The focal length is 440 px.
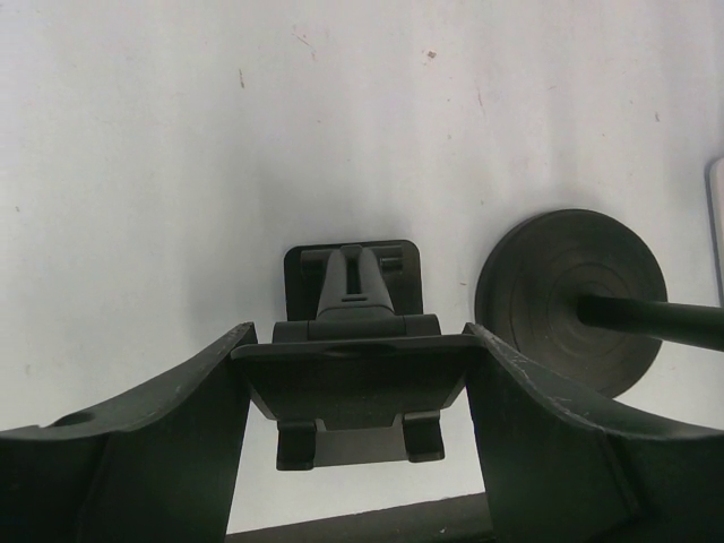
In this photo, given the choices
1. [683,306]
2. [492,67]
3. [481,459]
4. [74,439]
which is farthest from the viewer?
[492,67]

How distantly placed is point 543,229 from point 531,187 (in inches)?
1.14

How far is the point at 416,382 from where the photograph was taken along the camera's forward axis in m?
0.124

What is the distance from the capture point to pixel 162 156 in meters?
0.222

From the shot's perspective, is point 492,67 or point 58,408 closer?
point 58,408

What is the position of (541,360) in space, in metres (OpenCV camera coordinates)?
(0.093, 0.045, 0.234)

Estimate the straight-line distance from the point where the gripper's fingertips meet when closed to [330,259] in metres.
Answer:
0.041

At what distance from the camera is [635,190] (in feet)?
0.864

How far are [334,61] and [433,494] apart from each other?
242 mm

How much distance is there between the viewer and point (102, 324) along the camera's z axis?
0.217 metres

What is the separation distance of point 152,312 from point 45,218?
6.8cm

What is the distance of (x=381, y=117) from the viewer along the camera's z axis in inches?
9.45

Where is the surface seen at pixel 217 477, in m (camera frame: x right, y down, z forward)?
(-0.037, 0.051, 0.110)

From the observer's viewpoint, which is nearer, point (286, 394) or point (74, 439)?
point (74, 439)

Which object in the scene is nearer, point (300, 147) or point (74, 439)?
point (74, 439)

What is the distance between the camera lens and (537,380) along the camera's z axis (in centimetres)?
9.3

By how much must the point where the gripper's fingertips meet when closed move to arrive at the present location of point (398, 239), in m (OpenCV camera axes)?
(0.020, -0.037, 0.091)

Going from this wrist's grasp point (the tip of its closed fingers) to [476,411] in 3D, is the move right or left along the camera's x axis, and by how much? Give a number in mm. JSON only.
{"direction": "right", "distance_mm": 34}

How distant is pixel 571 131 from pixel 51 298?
0.293m

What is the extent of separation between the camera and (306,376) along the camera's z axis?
118mm

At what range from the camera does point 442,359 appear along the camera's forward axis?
11.5 centimetres

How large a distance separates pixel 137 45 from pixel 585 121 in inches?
9.79

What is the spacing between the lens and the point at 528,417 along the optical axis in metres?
0.085

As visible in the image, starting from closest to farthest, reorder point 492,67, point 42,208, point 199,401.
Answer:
point 199,401
point 42,208
point 492,67

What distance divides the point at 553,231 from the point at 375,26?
0.148m

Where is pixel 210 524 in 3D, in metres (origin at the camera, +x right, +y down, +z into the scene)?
(-0.037, 0.060, 0.106)

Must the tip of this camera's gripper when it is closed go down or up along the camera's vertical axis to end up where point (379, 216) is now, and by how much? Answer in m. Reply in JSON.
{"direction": "up", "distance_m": 0.049}
